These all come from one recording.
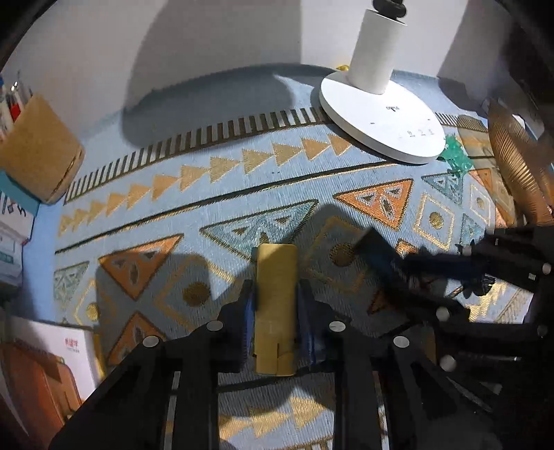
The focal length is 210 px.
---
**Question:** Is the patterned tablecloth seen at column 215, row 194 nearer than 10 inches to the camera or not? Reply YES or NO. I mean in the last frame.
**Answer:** YES

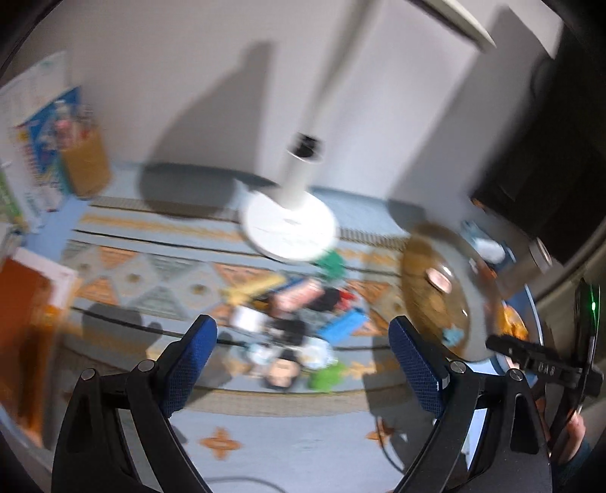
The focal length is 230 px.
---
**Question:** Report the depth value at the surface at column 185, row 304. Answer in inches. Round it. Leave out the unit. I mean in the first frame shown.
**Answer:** 5

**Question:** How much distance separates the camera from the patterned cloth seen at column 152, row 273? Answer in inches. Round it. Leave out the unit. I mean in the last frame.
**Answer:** 11

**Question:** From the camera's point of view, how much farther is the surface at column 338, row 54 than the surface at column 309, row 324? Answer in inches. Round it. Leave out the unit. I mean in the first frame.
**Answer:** 5

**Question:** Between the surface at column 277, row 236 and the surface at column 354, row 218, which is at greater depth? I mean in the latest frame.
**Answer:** surface at column 354, row 218

